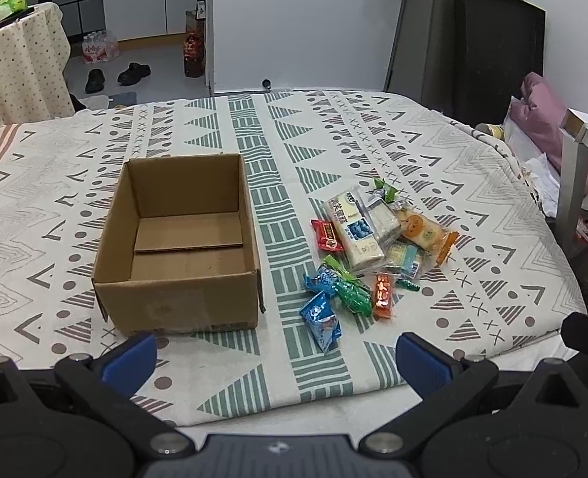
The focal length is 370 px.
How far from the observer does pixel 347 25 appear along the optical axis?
1.539 meters

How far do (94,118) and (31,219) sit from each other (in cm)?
33.5

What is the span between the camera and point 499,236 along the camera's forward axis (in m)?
0.515

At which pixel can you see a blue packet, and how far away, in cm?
(322, 320), 36.2 cm

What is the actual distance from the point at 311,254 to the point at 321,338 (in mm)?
123

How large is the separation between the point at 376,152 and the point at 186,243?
393mm

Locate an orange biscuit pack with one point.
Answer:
(428, 232)

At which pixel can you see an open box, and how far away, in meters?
(179, 244), 0.445 meters

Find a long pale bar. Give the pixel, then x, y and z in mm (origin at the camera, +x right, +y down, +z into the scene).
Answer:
(354, 227), at (76, -15, 457)

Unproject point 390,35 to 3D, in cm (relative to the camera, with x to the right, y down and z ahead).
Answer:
(49.6, -102.6, 161.1)

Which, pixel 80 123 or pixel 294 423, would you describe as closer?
pixel 294 423

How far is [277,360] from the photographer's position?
359 millimetres

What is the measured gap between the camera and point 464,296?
429mm

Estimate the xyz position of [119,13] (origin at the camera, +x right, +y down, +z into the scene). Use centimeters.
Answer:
(-125.8, -168.1, 210.8)

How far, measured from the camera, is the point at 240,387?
0.332m

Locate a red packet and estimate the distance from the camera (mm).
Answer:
[327, 234], 464 mm

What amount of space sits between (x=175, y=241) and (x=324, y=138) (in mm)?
364

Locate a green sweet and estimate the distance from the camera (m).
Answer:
(351,293), 0.385 m

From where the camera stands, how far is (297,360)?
36.2 centimetres

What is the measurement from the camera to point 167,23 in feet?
7.507

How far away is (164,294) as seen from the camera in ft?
0.988

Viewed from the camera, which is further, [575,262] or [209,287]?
[575,262]
